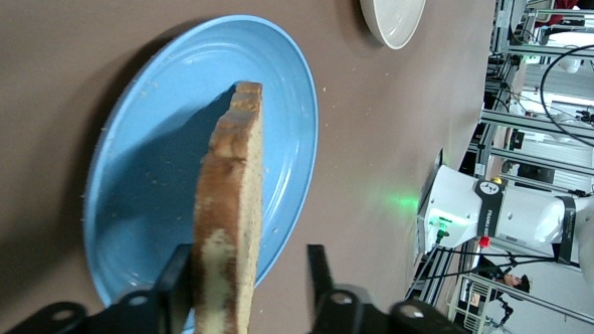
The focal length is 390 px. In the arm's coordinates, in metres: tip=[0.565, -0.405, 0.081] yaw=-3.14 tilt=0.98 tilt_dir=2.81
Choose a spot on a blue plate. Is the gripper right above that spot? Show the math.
Blue plate: pixel (151, 163)
Going straight down, the gripper lands at: (126, 200)
Offset right in the image ≈ 0.020 m
Offset up in the image ≈ 0.014 m
Image right, in the arm's axes = (cos(yaw), sin(yaw)) = (cos(-3.14), sin(-3.14)) = (-1.000, -0.002)
Image up, in the arm's axes = (-sin(yaw), cos(yaw)) = (0.002, -1.000)
Move = offset right × image right + offset up × image up = 0.020 × (-1.000, -0.002) + 0.014 × (0.002, -1.000) = (-0.020, -0.014) m
Goal = tip + move = (0.565, -0.405) + (-0.020, -0.014) = (0.545, -0.419) m
Distance to move = √((-0.020)² + (-0.014)²) = 0.024 m
Lined up (within 0.02 m)? 0.024 ≥ 0.02, so no
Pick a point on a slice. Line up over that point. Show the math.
Slice: pixel (227, 233)
Going straight down, the gripper lands at: (126, 200)
Offset right in the image ≈ -0.017 m (measured parallel to the ground, though from here the point appears right of the landing spot)
Offset up in the image ≈ 0.028 m (measured parallel to the ground, though from here the point appears below the landing spot)
Image right, in the arm's axes = (cos(yaw), sin(yaw)) = (cos(-3.14), sin(-3.14)) = (-1.000, -0.002)
Image up, in the arm's axes = (-sin(yaw), cos(yaw)) = (0.002, -1.000)
Move = offset right × image right + offset up × image up = -0.017 × (-1.000, -0.002) + 0.028 × (0.002, -1.000) = (0.017, -0.028) m
Goal = tip + move = (0.565, -0.405) + (0.017, -0.028) = (0.582, -0.433) m
Distance to move = √(0.017² + (-0.028)²) = 0.033 m
Lined up already (within 0.02 m)? 0.033 ≥ 0.02, so no
